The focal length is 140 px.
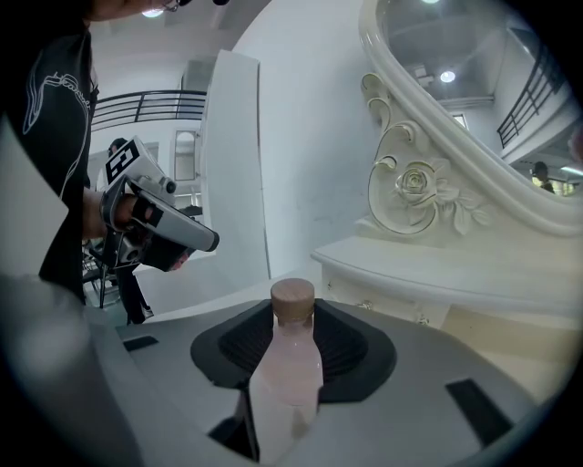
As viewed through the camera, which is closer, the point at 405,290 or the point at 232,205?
the point at 405,290

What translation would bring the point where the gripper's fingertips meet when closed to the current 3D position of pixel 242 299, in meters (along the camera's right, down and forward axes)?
(-0.089, 0.078, 0.137)

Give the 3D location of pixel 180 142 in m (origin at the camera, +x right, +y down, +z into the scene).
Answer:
(-1.154, -0.926, 1.043)

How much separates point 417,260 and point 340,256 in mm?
104

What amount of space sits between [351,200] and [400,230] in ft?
0.456

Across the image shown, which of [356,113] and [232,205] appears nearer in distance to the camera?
[356,113]

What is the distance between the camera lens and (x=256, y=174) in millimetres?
626

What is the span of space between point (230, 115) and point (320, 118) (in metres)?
0.468

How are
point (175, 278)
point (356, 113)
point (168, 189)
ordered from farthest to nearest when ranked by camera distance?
1. point (175, 278)
2. point (356, 113)
3. point (168, 189)

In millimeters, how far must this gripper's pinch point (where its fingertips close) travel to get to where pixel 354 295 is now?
102

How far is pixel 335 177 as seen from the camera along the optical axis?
0.330 m

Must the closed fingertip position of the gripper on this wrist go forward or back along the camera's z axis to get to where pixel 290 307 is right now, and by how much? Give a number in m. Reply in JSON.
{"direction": "back", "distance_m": 0.019}

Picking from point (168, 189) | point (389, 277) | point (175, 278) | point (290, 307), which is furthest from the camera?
point (175, 278)

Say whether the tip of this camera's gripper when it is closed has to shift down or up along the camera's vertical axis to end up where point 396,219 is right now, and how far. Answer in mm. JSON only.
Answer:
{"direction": "up", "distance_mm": 75}

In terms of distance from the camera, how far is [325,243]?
389 mm

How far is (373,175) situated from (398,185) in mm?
50

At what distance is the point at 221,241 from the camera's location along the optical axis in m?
0.565

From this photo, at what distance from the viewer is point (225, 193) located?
550 mm

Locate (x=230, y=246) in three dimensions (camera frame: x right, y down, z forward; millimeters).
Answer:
(-278, 66, 592)

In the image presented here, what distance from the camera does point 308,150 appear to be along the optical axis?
38.4 cm

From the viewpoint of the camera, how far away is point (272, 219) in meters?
0.616

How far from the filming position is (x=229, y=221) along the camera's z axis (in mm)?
575

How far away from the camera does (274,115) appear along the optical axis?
1.588 feet

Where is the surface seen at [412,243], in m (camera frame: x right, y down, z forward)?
(0.195, 0.018, 0.182)

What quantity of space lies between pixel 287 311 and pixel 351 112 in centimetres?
40.4

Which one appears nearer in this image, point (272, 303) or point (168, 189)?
point (272, 303)

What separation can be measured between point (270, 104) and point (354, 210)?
62.3 cm
